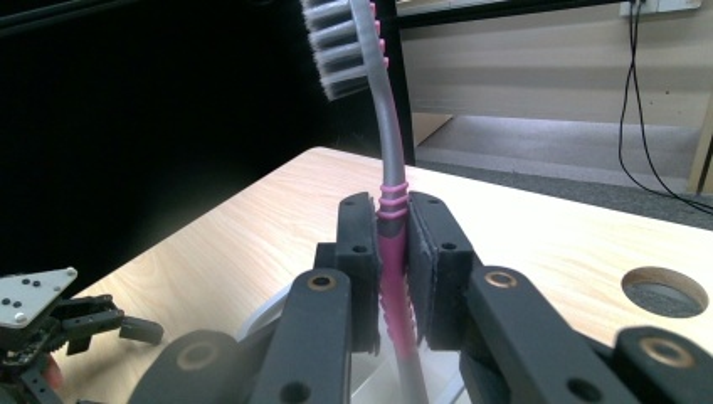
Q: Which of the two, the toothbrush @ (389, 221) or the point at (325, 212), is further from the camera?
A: The point at (325, 212) is more distant.
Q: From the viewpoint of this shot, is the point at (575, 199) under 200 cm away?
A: yes
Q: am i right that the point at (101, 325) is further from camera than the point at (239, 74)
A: no
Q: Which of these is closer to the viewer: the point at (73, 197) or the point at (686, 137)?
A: Should be the point at (73, 197).
